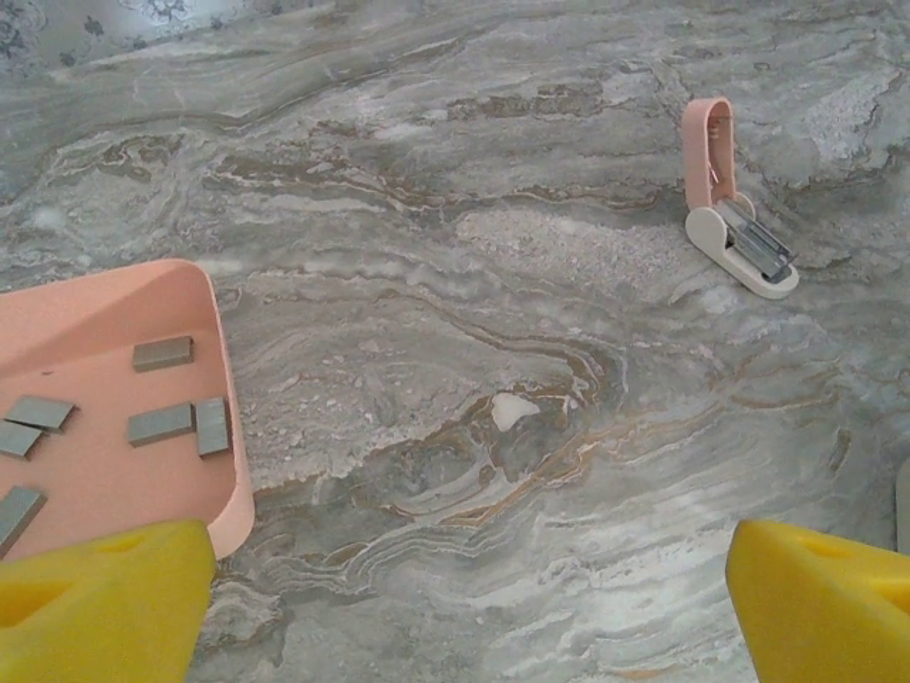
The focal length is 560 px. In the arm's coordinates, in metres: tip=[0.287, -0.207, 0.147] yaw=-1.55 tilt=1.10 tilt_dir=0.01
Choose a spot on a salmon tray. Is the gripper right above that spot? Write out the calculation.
Salmon tray: at (100, 484)
Going straight down, the gripper lands at: (459, 666)
Error right in the picture ≈ -0.151 m
Error up in the picture ≈ 0.063 m
Picture right, in the arm's axes = (cos(yaw), sin(yaw)) = (cos(-1.55), sin(-1.55)) = (0.021, -1.000)
Picture up, in the arm's axes = (-sin(yaw), cos(yaw)) = (1.000, 0.021)
Move = error right · picture right + error up · picture up = -0.151 · (0.021, -1.000) + 0.063 · (1.000, 0.021) = (0.060, 0.152) m
Target = tip + move = (0.287, -0.207) + (0.060, 0.152) = (0.347, -0.055) m
Length of the move = √(0.060² + 0.152²) = 0.163 m
Lined up (within 0.02 m)? 0.163 ≥ 0.02, so no
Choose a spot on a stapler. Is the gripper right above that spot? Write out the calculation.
Stapler: at (732, 214)
Going straight down, the gripper lands at: (459, 666)
Error right in the picture ≈ 0.148 m
Error up in the picture ≈ 0.215 m
Picture right, in the arm's axes = (cos(yaw), sin(yaw)) = (cos(-1.55), sin(-1.55)) = (0.021, -1.000)
Picture up, in the arm's axes = (-sin(yaw), cos(yaw)) = (1.000, 0.021)
Move = error right · picture right + error up · picture up = 0.148 · (0.021, -1.000) + 0.215 · (1.000, 0.021) = (0.218, -0.143) m
Target = tip + move = (0.287, -0.207) + (0.218, -0.143) = (0.505, -0.350) m
Length of the move = √(0.218² + (-0.143)²) = 0.261 m
Lined up (within 0.02 m)? 0.261 ≥ 0.02, so no
